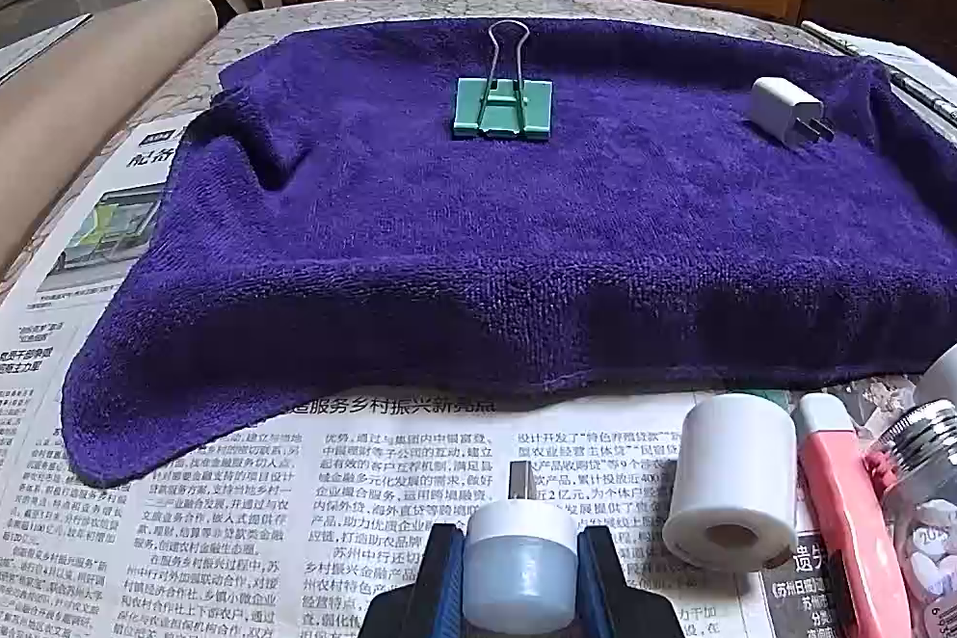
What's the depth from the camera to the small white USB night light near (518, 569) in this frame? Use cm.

10 cm

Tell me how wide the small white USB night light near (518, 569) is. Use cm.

2 cm

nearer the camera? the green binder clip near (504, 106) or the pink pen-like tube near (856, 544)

the pink pen-like tube

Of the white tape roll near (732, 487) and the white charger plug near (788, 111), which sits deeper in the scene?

the white charger plug

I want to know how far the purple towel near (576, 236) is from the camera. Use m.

0.19 m

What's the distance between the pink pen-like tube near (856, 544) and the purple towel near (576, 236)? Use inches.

5 in

